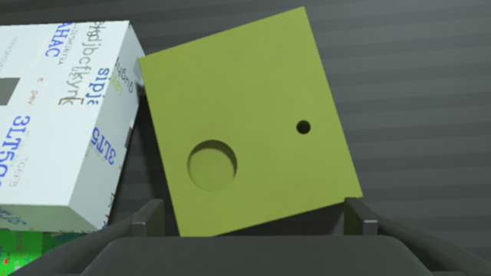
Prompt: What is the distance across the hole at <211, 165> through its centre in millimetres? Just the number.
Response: 32

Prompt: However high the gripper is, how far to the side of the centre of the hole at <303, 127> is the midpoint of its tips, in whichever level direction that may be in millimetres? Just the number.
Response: 54

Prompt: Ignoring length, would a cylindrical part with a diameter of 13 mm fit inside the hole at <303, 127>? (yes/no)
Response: No

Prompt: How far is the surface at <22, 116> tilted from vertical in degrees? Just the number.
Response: 64

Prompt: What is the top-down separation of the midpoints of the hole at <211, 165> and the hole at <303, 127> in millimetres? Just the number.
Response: 61

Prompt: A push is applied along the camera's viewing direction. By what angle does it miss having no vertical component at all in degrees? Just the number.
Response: 80

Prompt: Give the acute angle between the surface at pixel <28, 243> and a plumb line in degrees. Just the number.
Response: 90

